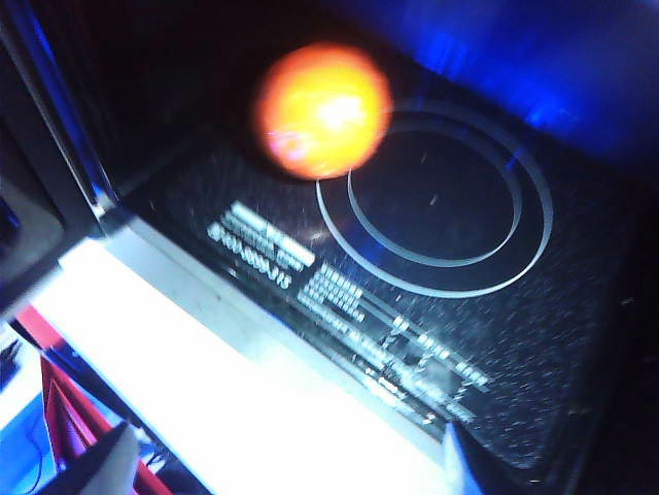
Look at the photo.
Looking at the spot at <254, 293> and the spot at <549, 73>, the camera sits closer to the spot at <254, 293>.
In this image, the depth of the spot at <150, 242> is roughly 287 millimeters.
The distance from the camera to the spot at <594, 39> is 295 millimeters.
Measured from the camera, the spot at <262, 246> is 282 millimeters away.
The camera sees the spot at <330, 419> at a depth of 262 millimeters.
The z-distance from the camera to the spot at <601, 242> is 314 millimeters.
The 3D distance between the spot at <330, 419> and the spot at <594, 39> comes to 282 millimeters.
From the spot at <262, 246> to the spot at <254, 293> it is 29 millimeters.
